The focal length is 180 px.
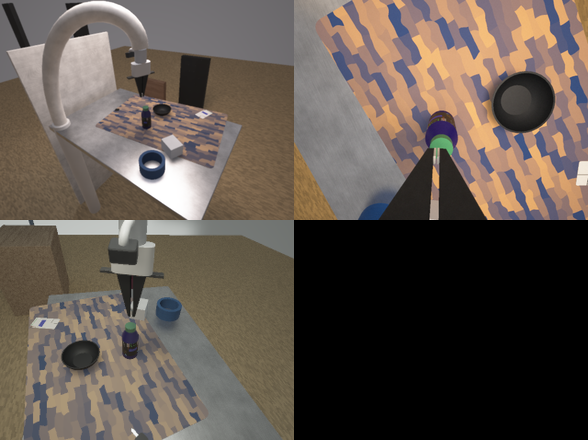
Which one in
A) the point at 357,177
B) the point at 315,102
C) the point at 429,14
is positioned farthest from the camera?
the point at 357,177

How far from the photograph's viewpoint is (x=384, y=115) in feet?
1.123

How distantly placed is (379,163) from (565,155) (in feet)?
1.209

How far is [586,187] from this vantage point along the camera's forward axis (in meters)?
0.372

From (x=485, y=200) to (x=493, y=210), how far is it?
0.030m

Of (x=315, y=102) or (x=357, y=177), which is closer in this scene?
(x=315, y=102)

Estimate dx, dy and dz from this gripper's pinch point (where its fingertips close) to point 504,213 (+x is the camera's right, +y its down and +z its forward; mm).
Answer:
(139, 180, 209)

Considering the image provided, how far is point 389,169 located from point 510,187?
9.84 inches

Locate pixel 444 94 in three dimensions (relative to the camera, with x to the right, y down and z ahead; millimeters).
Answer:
(6, -28, 333)

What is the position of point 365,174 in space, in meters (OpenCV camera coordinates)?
(-0.155, 0.131, 0.372)

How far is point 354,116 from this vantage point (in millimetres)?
346

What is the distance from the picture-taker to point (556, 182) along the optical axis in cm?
37.0

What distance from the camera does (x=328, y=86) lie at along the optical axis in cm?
33.4

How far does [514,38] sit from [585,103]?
0.180m

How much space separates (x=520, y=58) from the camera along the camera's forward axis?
0.317 m

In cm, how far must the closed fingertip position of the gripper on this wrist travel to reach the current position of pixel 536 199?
32.1

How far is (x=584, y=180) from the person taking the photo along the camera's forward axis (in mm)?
367

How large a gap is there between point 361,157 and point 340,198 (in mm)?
111

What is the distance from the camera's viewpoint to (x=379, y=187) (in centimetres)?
37.9

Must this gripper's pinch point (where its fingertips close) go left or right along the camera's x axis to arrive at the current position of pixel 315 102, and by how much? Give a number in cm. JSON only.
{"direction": "left", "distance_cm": 23.1}

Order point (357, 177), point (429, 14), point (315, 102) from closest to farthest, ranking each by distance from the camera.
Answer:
point (429, 14)
point (315, 102)
point (357, 177)

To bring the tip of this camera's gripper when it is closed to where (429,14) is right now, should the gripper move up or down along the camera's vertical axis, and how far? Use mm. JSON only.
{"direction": "up", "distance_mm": 201}

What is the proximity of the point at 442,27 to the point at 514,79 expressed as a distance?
152 mm

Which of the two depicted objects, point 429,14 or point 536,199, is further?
point 536,199

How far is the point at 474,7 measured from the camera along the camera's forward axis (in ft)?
0.986

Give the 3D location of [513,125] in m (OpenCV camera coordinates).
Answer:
(0.129, 0.027, 0.325)
